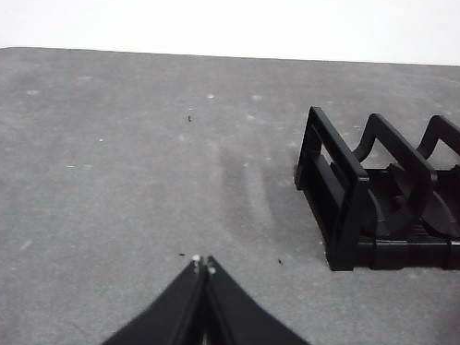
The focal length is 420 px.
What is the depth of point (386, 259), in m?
0.303
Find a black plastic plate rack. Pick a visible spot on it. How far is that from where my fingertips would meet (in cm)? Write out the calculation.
Where the fingertips would meet: at (203, 270), depth ≈ 13.3 cm
Black plastic plate rack: at (406, 213), depth ≈ 30.0 cm
Forward = object depth - fingertip depth = 30.0 - 13.3 = 16.7 cm
Right of the fingertips ≈ 14.5 cm
Down from the fingertips ≈ -0.7 cm
Straight-line distance = sqrt(forward^2 + right^2 + down^2) = sqrt(16.7^2 + 14.5^2 + (-0.7)^2) = 22.1 cm
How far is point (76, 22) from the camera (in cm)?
71.7
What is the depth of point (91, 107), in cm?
52.9
